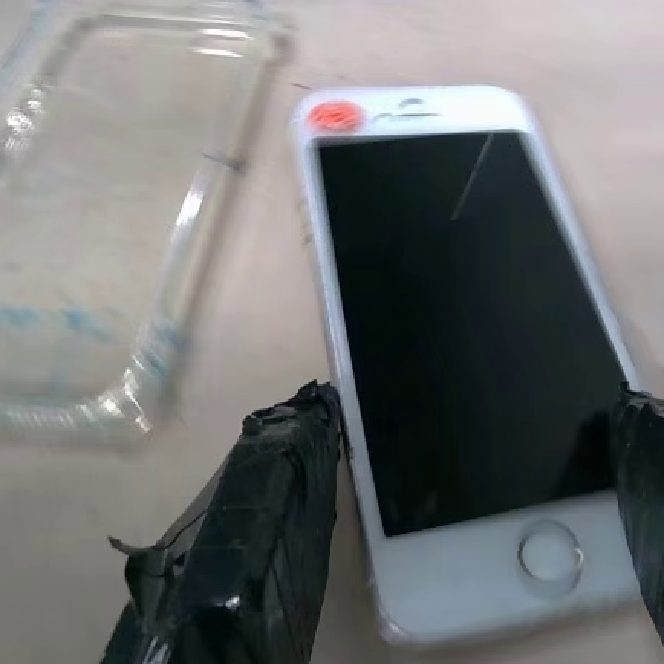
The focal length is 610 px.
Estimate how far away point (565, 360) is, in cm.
11.1
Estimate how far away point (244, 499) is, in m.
0.066
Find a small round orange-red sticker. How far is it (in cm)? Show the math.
Pixel: (334, 115)
Edges: (306, 118), (362, 114)
Size in the image = √((362 - 306)² + (118 - 114)²) = 56 px
Physical size ≈ 1.3 cm
Depth = focal length × physical size / size in the image = 610 × 1.3 / 56 = 14.2 cm
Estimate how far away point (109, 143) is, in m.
0.142
